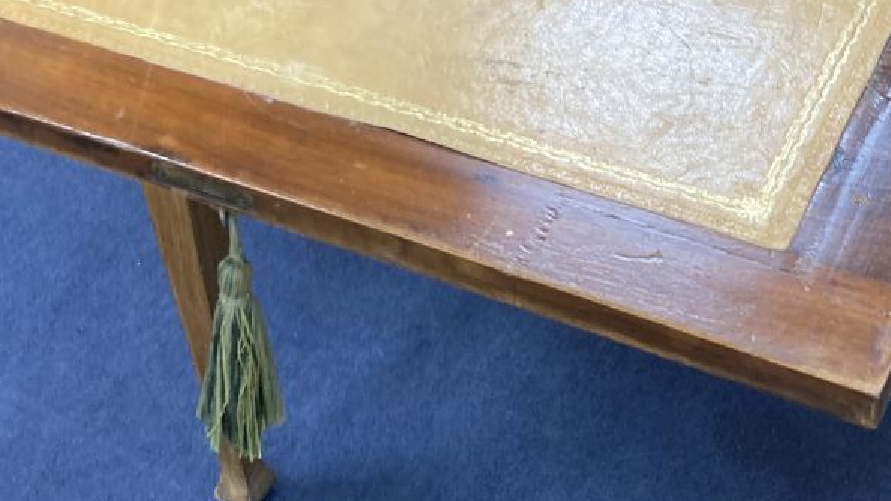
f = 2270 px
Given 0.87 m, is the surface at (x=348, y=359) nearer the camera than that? no
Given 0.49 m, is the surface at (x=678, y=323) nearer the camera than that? no
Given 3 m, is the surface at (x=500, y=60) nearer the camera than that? yes
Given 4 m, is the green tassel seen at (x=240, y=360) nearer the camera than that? yes
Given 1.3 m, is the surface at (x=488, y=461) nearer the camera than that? no
